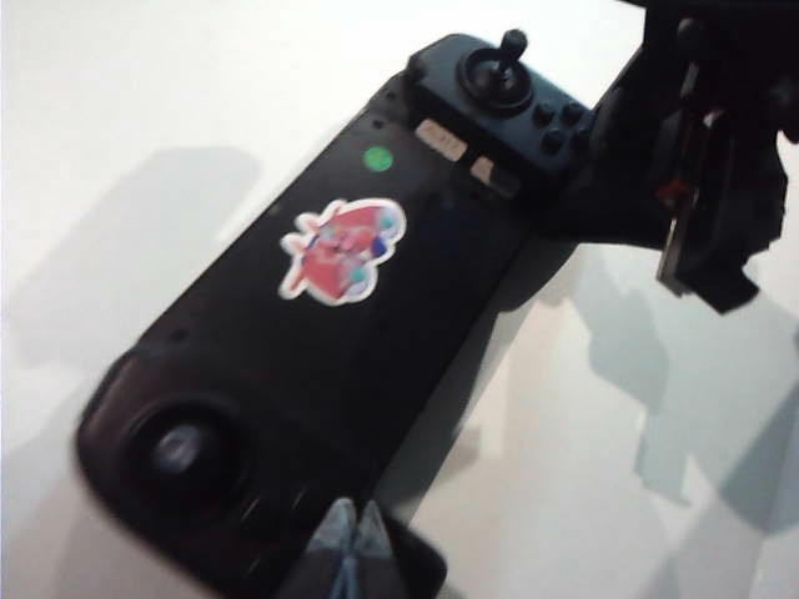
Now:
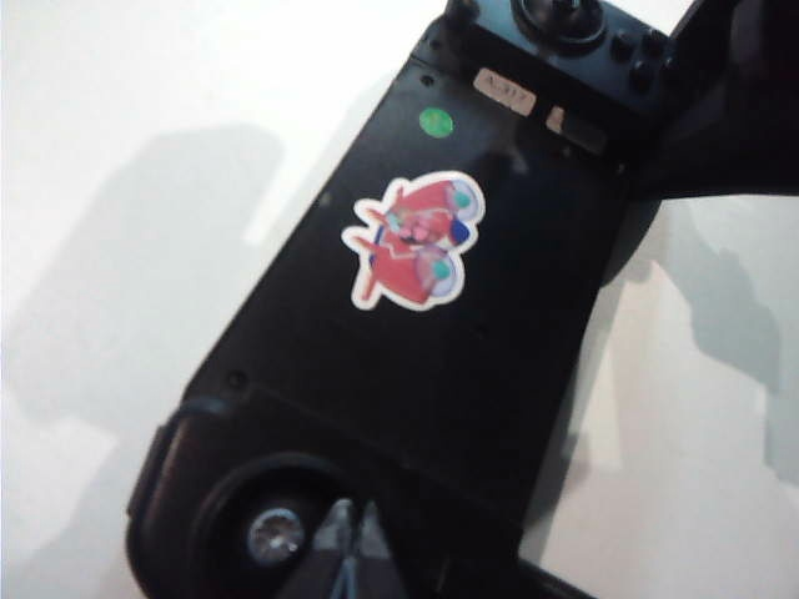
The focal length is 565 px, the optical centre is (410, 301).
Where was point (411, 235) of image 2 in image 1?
[338, 245]
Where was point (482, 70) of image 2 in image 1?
[425, 120]
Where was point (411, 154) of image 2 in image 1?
[352, 181]
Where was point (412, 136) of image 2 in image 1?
[356, 168]
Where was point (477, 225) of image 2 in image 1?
[395, 243]
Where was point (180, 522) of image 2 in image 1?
[115, 429]
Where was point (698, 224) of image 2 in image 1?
[610, 268]
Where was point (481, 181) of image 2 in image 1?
[407, 210]
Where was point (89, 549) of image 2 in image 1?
[53, 454]
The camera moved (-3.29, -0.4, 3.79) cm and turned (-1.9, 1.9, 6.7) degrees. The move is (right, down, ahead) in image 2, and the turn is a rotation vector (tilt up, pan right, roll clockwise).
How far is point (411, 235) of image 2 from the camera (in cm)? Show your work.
Same point in image 1: (338, 245)
Lens distortion: small
Without the rotation = (338, 245) rotated by (1.9, -1.9, -6.7) degrees = (311, 236)
Parallax in x = 311 - 411 = -100 px
Pixels from centre = 311 - 410 = -99 px
Depth = (focal length * move right - pixels from centre * move ahead) / parallax = (565 * (-3.29) - (-99) * 3.79) / (-100) = (-1858.85 - (-375.21)) / (-100) = -1483.64 / (-100) = 14.8 cm
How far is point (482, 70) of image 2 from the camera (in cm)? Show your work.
Same point in image 1: (425, 120)
Lens distortion: small
Without the rotation = (425, 120) rotated by (1.9, -1.9, -6.7) degrees = (384, 100)
Parallax in x = 384 - 482 = -98 px
Pixels from centre = 384 - 410 = -26 px
Depth = (focal length * move right - pixels from centre * move ahead) / parallax = (565 * (-3.29) - (-26) * 3.79) / (-98) = (-1858.85 - (-98.54)) / (-98) = -1760.31 / (-98) = 18.0 cm
